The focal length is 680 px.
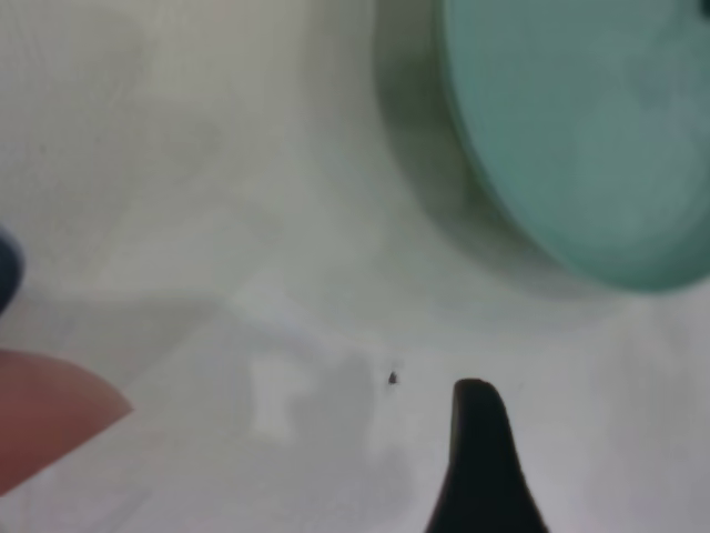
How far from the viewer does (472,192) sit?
0.292 m

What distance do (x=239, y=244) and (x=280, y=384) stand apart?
0.054m

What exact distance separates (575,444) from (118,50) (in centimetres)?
24.4

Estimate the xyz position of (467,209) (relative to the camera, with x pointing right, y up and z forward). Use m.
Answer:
(0.045, 0.028, 0.291)

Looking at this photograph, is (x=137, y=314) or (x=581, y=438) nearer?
(x=137, y=314)

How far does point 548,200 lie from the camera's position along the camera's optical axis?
11.32 inches

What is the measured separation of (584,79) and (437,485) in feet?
0.607

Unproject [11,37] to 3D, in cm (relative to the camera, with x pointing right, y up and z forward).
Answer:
(-11.7, 7.9, 22.9)

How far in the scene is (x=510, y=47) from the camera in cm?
28.4

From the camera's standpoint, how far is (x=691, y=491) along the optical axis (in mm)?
322

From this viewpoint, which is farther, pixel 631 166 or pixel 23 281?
pixel 631 166

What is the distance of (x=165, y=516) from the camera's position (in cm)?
23.4

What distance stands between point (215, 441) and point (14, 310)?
80mm

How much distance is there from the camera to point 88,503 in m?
0.225

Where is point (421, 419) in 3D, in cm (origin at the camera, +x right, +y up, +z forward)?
(2.4, -5.8, 27.4)

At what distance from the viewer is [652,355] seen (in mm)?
321

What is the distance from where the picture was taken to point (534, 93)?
288 millimetres

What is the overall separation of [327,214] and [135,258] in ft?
0.241

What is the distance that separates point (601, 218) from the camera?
0.298 m

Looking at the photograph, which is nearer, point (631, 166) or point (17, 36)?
point (17, 36)

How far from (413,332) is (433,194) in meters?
0.059
